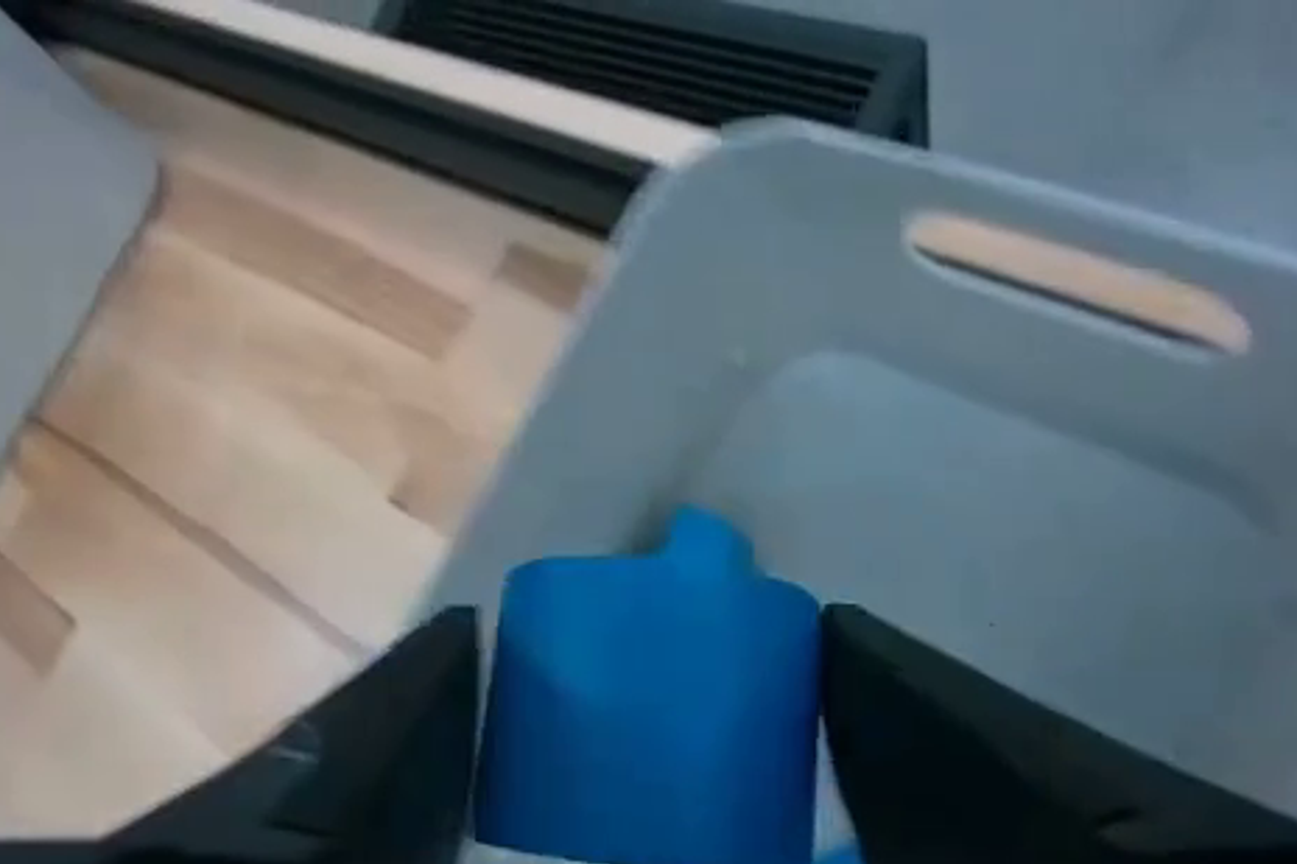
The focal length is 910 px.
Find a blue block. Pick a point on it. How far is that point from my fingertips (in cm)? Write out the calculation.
Where the fingertips would meet: at (670, 653), depth ≈ 10.9 cm
Blue block: at (652, 694), depth ≈ 8.5 cm
Ahead = object depth - fingertip depth = 8.5 - 10.9 = -2.4 cm
Right of the fingertips ≈ -0.4 cm
Down from the fingertips ≈ 0.0 cm
Distance = √(ahead² + right² + down²) = √((-2.4)² + (-0.4)² + 0.0²) = 2.4 cm
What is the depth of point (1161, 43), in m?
1.03
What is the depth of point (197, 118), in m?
0.35
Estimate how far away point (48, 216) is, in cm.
30.7
